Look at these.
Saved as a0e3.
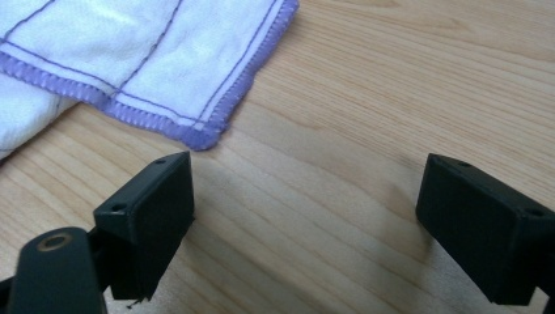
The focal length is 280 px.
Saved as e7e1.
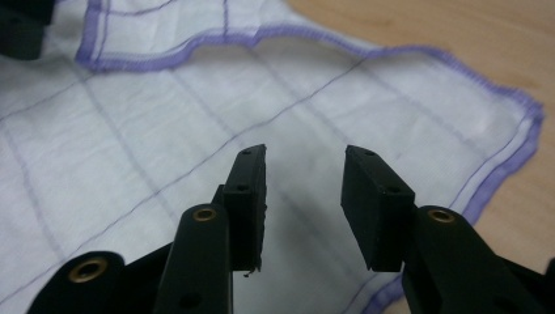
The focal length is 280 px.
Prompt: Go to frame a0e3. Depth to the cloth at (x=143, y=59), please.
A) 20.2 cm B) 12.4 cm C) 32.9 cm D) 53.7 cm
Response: B

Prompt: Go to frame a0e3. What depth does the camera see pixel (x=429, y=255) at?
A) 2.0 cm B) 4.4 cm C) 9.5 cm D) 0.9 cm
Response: C

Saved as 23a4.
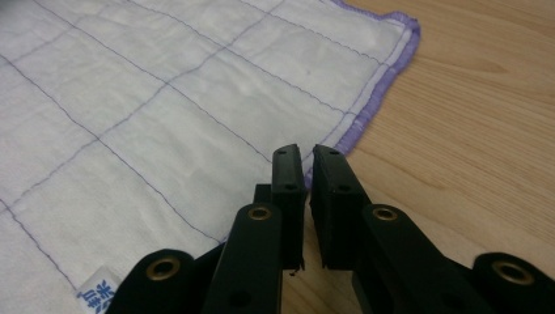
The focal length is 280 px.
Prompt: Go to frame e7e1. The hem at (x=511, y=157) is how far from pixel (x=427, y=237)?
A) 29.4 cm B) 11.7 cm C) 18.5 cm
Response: B

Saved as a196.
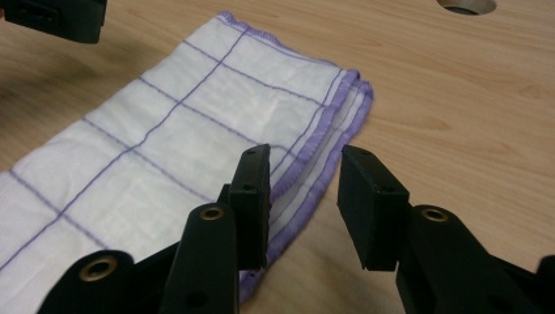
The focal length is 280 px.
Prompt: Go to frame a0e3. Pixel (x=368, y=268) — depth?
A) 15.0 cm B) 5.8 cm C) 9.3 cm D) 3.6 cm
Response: C

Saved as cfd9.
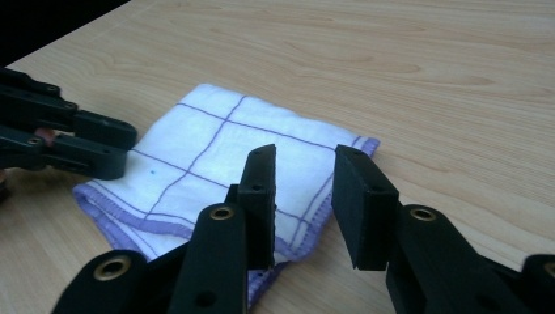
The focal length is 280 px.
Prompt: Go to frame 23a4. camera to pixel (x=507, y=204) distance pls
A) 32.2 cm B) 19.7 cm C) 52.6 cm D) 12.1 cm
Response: D

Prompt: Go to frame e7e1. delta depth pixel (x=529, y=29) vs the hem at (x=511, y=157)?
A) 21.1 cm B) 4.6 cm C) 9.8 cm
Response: B

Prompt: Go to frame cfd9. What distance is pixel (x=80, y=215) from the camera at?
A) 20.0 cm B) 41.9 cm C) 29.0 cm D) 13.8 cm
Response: A

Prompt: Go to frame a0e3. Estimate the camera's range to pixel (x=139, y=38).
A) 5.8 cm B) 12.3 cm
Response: B

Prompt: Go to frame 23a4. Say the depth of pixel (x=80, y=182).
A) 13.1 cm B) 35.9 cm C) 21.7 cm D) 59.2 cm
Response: A

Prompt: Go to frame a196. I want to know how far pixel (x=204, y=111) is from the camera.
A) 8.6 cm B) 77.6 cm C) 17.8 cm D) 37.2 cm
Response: C

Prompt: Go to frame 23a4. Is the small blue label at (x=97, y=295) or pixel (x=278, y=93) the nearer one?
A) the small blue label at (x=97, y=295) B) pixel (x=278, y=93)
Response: A

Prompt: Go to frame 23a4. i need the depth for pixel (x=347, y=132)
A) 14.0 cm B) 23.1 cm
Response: A

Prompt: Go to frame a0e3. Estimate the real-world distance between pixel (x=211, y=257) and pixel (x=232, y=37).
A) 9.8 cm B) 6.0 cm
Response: A

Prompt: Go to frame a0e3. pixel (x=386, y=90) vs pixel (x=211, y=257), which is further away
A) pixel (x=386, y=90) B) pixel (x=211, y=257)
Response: A

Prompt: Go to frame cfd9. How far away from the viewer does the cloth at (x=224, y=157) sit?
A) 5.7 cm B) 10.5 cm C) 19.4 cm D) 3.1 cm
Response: C

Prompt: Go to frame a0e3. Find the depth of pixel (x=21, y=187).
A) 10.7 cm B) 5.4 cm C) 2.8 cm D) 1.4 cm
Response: A

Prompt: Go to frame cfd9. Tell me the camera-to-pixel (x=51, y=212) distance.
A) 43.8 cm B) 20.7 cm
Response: B

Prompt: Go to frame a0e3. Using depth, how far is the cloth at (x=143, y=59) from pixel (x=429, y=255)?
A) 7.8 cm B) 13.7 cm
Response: B

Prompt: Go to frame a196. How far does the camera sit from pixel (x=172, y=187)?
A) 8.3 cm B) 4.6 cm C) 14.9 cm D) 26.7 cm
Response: C

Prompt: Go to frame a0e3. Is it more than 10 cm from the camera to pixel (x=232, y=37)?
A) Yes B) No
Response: A

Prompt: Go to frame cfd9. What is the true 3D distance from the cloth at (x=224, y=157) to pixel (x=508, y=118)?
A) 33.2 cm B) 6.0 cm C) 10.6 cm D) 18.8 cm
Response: D

